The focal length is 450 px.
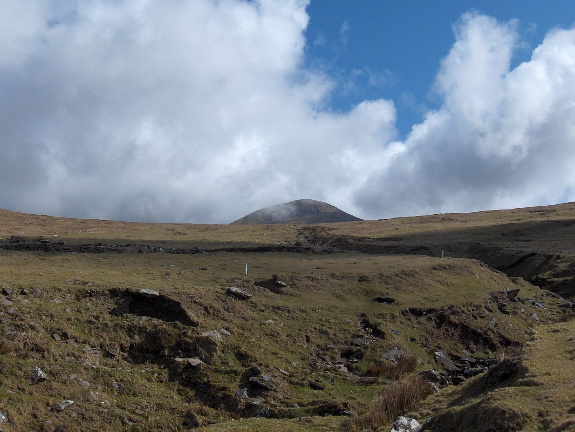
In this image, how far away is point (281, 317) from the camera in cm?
2057

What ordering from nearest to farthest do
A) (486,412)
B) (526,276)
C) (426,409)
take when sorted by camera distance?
(486,412)
(426,409)
(526,276)

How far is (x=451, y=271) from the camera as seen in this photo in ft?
105

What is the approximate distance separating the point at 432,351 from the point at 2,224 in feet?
258

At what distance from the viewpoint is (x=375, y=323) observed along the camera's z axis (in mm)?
21454

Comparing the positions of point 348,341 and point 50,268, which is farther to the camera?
point 50,268

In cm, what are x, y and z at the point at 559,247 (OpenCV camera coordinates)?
(2838, 327, 4714)

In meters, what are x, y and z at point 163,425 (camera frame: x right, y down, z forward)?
(-3.47, 5.85, 12.55)

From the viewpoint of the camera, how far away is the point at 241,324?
18.9 meters

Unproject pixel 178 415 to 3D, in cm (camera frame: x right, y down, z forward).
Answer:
(-320, 587, 1323)

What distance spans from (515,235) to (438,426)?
61600mm

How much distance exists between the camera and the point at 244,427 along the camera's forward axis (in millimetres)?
12168

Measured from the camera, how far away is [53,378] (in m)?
12.9

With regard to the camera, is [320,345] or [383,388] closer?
[383,388]

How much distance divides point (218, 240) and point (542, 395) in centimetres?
5626

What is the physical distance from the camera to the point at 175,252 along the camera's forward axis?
40.8m

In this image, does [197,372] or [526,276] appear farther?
[526,276]

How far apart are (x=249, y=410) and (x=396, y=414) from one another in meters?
4.78

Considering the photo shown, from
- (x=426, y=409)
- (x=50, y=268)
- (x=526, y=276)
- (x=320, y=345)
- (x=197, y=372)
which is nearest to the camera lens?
(x=426, y=409)

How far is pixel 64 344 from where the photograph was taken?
578 inches

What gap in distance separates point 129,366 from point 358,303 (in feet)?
42.1

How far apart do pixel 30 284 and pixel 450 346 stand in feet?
61.4

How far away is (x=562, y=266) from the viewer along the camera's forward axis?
1515 inches
